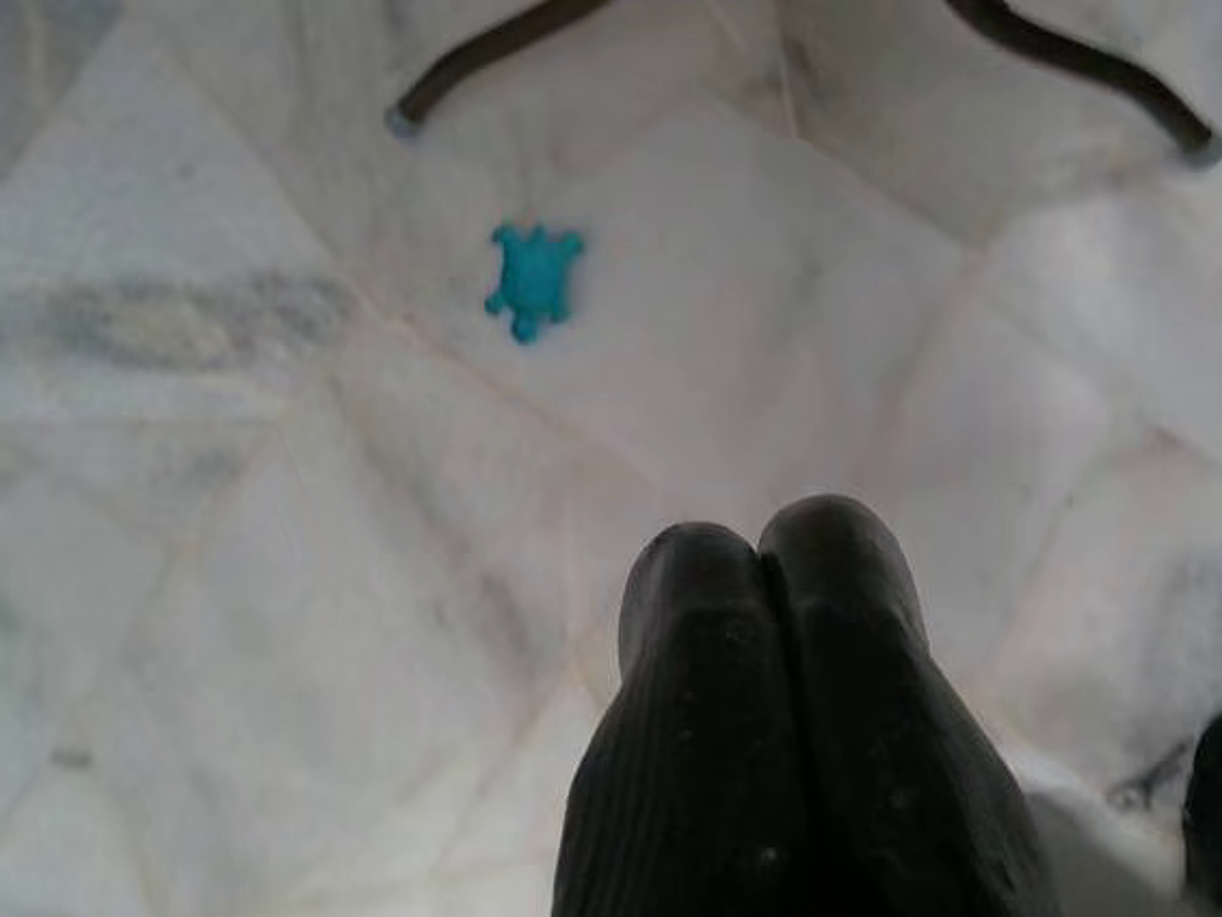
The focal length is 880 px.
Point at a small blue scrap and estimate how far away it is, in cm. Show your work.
Position in the image: (533, 280)
Edge pixels: (528, 341), (540, 225)
Span in the image = sqrt((540 - 528)^2 + (341 - 225)^2) = 117 px
Real span: about 9.1 cm
Distance from the camera = focal length * real span / span in the image = 880 * 9.1 / 117 = 68.4 cm
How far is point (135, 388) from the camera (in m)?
0.712
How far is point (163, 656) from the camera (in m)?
0.694
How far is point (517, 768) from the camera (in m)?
0.660
